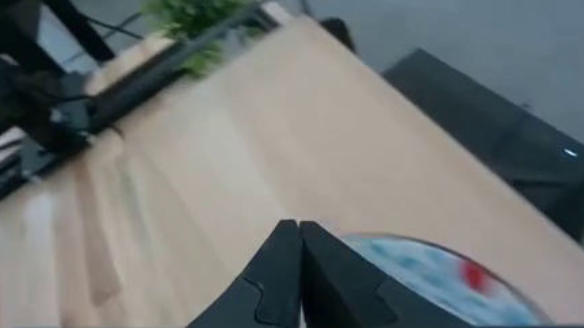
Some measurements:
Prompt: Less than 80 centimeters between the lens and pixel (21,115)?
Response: Yes

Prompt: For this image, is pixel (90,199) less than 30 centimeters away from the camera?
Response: No

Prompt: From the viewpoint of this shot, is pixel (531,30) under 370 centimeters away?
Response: Yes

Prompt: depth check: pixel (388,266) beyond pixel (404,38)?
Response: No

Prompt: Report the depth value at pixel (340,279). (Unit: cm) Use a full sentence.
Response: From the look of it, pixel (340,279) is 7.5 centimeters from the camera.

